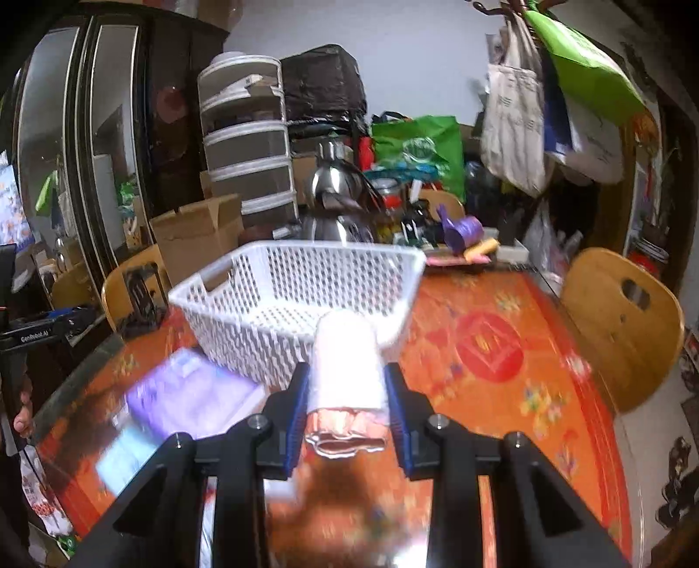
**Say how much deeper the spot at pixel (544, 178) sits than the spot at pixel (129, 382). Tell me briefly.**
Something like 8.5 inches.

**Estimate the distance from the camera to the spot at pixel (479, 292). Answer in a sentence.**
It's roughly 18.9 inches from the lens.

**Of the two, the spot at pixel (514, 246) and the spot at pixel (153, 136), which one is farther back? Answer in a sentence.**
The spot at pixel (153, 136) is more distant.

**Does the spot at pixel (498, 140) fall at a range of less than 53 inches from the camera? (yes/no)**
yes

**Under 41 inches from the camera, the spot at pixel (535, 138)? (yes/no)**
yes

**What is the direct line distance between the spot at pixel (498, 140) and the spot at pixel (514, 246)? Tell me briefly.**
Close to 13.1 inches.

